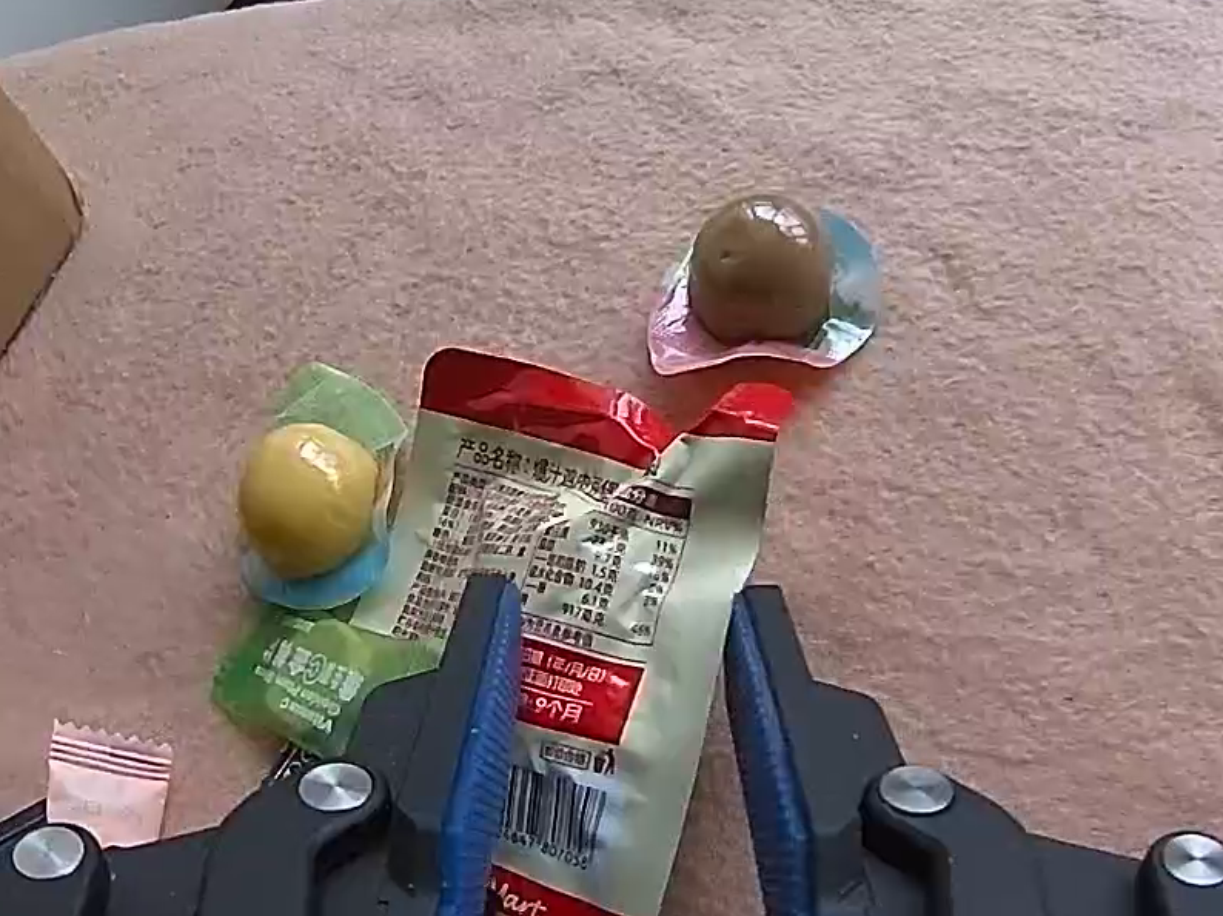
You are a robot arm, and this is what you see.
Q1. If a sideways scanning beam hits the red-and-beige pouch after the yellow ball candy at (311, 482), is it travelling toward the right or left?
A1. right

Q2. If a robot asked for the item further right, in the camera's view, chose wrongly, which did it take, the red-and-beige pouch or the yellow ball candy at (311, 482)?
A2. the yellow ball candy

